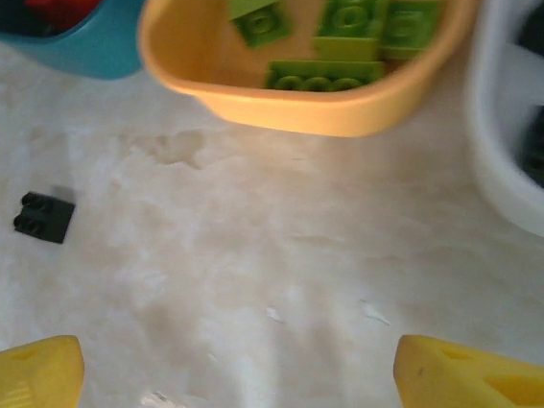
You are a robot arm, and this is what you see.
Question: Were the small black lego at 43,218 dragged directly away from the gripper, would it drift left or right in this view?
Answer: left

Question: Suppose the robot wants the white tray at 507,83 to leave its view as fast as possible. Should it rotate the camera left or right?
Answer: left

Question: Seen by the camera, which item is not farther right, the small black lego at 43,218 or the lime green lego at 257,11?
Answer: the small black lego

